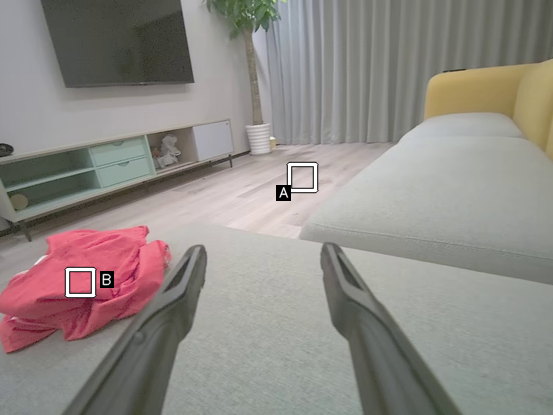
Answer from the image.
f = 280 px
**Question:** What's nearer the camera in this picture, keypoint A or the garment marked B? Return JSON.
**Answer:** {"answer": "garment marked B"}

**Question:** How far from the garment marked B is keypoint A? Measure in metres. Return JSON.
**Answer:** {"answer_m": 2.15}

